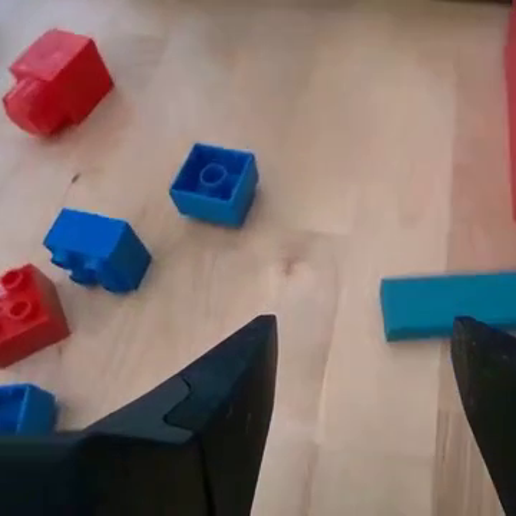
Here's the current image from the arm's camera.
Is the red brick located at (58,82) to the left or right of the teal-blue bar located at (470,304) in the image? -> left
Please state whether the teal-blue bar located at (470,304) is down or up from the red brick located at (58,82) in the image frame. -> down
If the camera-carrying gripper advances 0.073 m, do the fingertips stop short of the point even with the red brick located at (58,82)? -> Yes
